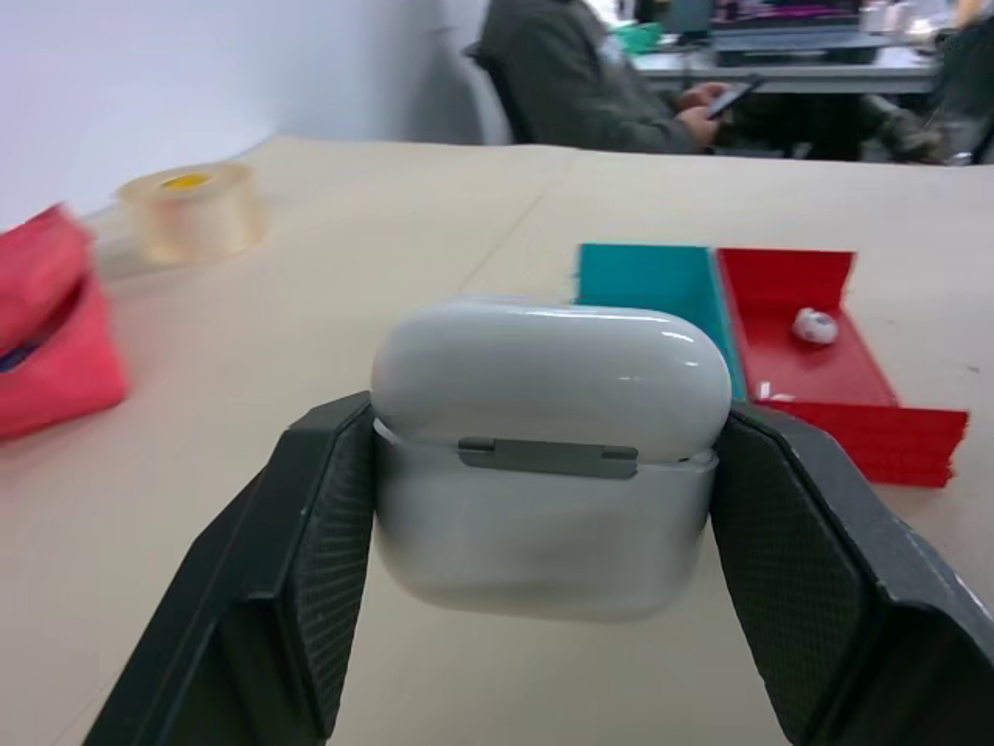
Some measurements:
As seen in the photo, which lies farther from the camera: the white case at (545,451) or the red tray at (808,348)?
the red tray

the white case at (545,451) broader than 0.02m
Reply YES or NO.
YES

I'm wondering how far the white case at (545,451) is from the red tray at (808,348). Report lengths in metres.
0.305m

